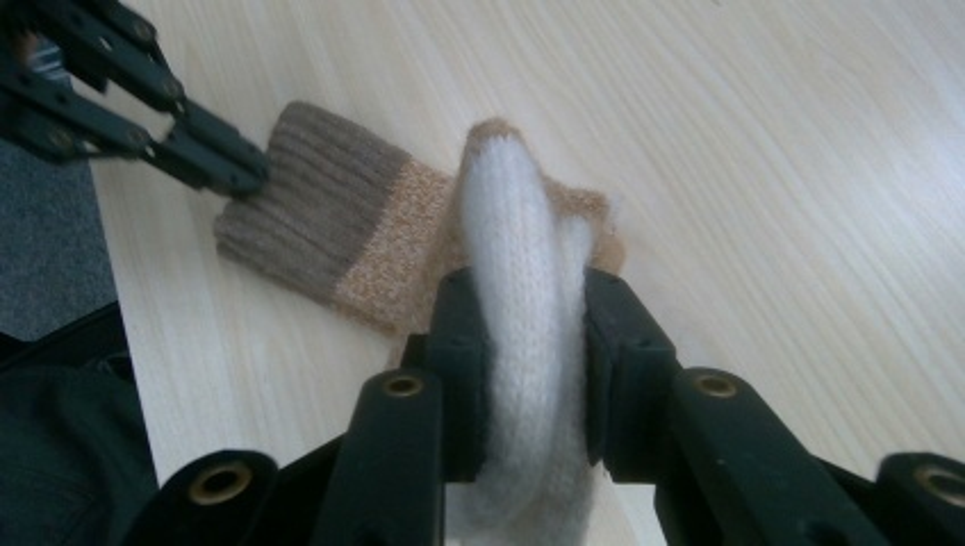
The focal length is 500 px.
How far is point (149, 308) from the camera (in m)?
0.252
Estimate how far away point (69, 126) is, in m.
0.177
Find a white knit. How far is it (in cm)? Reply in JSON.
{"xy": [524, 506], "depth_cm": 8.4}
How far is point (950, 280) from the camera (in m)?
0.259
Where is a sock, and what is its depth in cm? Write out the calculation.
Position in the image: (347, 228)
Endpoints: (312, 297), (388, 144)
Apparent size = sqrt((388 - 312)^2 + (297 - 144)^2) = 171 px
Real size ≈ 8.6 cm
Distance from the camera = focal length * real size / apparent size = 500 * 8.6 / 171 = 25.1 cm
